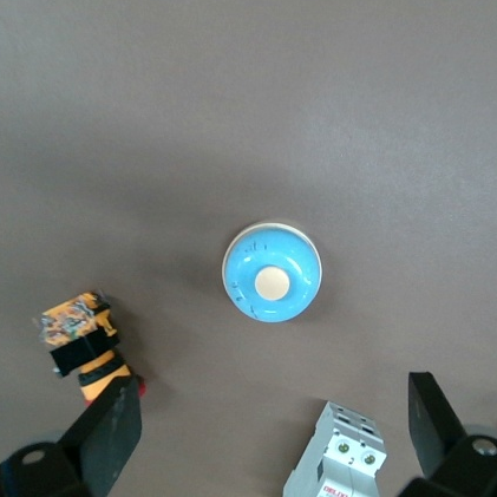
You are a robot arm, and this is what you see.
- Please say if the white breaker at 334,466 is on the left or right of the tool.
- The side of the gripper that the white breaker at 334,466 is on is the right.
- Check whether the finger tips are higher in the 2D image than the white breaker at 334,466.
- Yes.
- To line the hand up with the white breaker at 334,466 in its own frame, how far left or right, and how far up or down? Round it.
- To center the white breaker at 334,466 on the tool axis, the gripper moves 1 inch right and 4 inches down.
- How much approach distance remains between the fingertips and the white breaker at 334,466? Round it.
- The along-axis distance from the fingertips to the white breaker at 334,466 works out to 4 inches.
